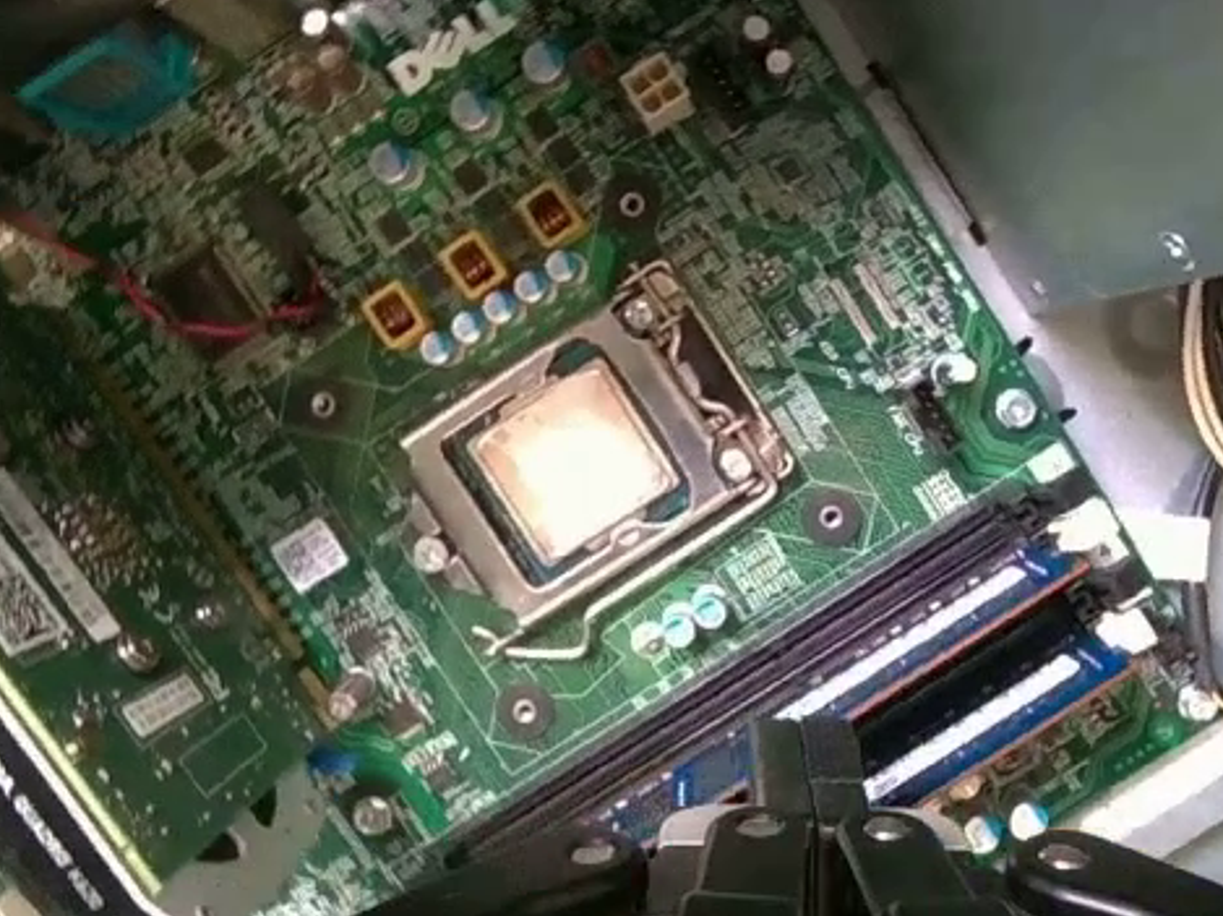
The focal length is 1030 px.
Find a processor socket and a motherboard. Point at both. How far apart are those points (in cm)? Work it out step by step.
Processor socket: pixel (567, 476), depth ≈ 20.6 cm
Motherboard: pixel (468, 390), depth ≈ 20.7 cm
Offset in the image plane ≈ 2.7 cm
Depth offset = 20.7 − 20.6 = 0.1 cm
Straight-line distance = √(offset in the image plane² + depth offset²) = √(2.7² + 0.1²) = 2.7 cm
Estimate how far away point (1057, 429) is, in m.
0.211
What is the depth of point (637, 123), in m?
0.207
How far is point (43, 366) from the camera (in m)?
0.189
